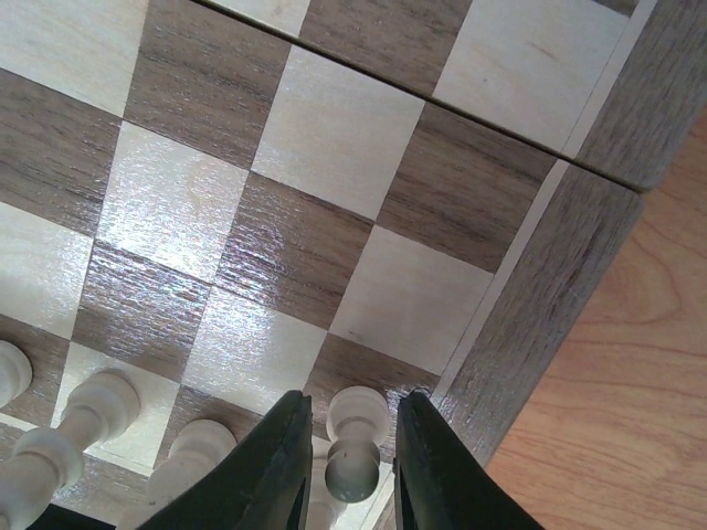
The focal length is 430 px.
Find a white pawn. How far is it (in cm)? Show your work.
Location: (45, 464)
Opposite edges: (41, 427), (82, 471)
Size in the image = √((82 − 41)² + (471 − 427)²) = 60 px
Actual size ≈ 1.3 cm
Distance from the camera = focal length × actual size / size in the image = 430 × 1.3 / 60 = 9.3 cm
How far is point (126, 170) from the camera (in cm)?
10.0
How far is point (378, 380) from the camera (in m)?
0.111
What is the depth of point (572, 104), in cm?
9.1
